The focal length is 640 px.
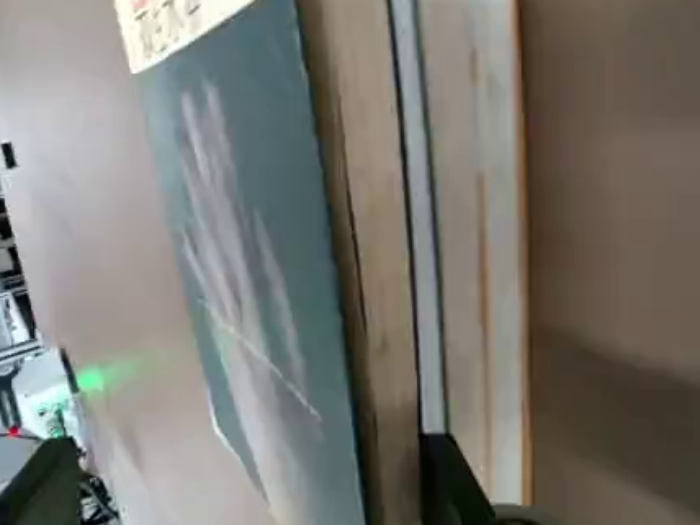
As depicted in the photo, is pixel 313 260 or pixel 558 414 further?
pixel 558 414

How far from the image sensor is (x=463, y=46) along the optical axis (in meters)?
0.146

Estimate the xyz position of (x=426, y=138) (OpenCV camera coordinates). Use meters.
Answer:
(0.017, -0.028, 0.143)

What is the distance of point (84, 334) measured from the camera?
1004 mm

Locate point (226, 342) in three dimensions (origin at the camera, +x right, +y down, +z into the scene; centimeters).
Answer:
(-4.5, 2.9, 22.7)

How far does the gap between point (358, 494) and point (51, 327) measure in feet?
4.976

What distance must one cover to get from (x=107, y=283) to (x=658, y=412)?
658 millimetres

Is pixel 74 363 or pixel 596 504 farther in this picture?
pixel 74 363

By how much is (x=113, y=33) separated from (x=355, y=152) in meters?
0.402

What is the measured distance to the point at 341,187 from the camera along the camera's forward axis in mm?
119

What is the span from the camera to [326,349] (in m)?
0.139

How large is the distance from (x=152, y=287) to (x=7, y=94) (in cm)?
80.9

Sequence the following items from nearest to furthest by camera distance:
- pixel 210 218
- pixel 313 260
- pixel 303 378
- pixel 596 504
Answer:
pixel 313 260 < pixel 303 378 < pixel 596 504 < pixel 210 218

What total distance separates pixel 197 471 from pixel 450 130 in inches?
19.71

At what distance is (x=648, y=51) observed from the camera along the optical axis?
0.134 meters

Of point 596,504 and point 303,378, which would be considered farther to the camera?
point 596,504

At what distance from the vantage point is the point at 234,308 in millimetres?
203

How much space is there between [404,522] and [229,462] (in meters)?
0.359

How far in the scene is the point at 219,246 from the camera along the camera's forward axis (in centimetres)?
20.1

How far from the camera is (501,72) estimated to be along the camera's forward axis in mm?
156

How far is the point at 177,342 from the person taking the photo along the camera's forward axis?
513mm

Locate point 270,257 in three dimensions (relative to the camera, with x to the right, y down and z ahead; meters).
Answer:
(-0.020, -0.001, 0.157)

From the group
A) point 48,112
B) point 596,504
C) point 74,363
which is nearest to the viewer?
point 596,504
